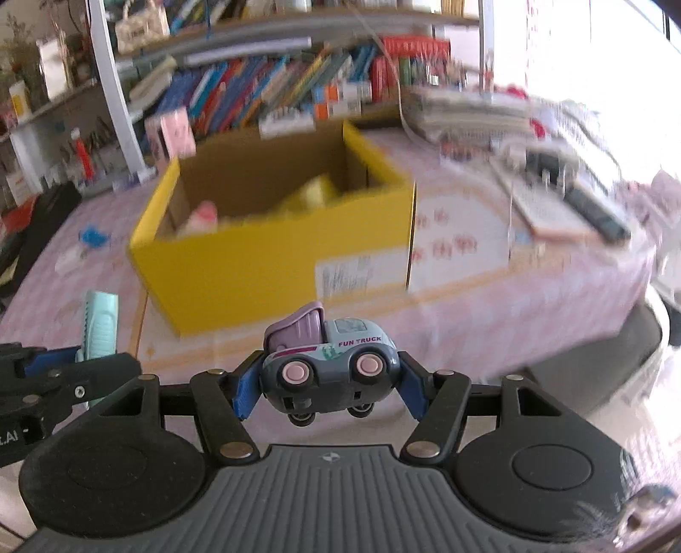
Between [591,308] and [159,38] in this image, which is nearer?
[591,308]

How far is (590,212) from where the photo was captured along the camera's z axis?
0.380m

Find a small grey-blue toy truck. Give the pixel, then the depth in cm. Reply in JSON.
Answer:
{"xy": [329, 366], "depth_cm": 11.5}

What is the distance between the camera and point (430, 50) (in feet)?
2.288

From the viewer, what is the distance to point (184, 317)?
0.920ft

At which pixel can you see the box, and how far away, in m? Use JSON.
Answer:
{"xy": [255, 268], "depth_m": 0.262}

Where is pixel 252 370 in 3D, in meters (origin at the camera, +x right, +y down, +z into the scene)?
(-0.028, 0.033, 0.114)

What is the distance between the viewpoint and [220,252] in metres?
0.243

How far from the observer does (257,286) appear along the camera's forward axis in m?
0.276

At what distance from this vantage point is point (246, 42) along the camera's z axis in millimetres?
645

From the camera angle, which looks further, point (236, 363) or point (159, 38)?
point (159, 38)

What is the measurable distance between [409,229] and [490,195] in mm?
283

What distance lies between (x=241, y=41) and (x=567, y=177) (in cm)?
82.8

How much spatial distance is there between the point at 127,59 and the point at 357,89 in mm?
581

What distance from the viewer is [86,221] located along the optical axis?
22.23 inches

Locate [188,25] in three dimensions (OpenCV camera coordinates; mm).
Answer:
(-332, -611, 515)

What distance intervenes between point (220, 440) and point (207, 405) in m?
0.020

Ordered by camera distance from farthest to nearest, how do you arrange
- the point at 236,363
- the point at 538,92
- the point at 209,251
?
the point at 538,92 → the point at 236,363 → the point at 209,251

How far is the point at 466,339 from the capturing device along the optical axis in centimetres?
31.5
